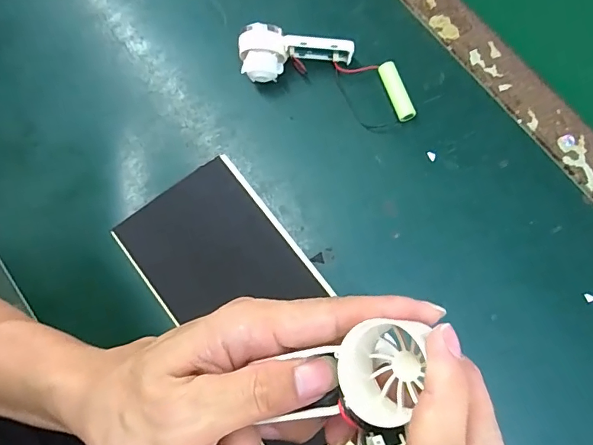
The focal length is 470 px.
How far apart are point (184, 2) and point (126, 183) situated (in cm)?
18.3

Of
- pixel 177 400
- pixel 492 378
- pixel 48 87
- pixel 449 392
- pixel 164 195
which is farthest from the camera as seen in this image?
pixel 48 87

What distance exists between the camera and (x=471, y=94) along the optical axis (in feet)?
1.274

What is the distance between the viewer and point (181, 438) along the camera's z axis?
181mm

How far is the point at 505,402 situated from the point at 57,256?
36.9 cm

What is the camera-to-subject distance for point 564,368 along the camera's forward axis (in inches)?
13.13

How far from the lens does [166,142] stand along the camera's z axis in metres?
0.402

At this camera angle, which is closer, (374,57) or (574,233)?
(574,233)

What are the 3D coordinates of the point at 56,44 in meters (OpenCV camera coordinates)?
(-0.218, -0.162, 0.435)

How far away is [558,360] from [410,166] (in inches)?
7.17

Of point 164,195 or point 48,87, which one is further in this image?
point 48,87

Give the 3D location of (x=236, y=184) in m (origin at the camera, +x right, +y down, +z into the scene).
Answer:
(-0.048, -0.031, 0.378)

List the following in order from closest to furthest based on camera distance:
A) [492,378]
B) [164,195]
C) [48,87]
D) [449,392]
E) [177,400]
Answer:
[449,392] → [177,400] → [492,378] → [164,195] → [48,87]

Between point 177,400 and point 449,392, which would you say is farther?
point 177,400

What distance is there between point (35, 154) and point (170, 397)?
304 mm

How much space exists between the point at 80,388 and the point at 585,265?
347 mm

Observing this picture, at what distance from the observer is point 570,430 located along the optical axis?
0.324 meters

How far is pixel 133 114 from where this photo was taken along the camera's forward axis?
16.14 inches

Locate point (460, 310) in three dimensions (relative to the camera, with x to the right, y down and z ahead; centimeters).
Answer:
(12.2, 6.5, 34.4)

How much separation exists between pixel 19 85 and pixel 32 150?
0.062m

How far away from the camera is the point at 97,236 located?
15.19 inches

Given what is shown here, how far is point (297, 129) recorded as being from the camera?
1.288 ft

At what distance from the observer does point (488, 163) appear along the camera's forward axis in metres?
0.374
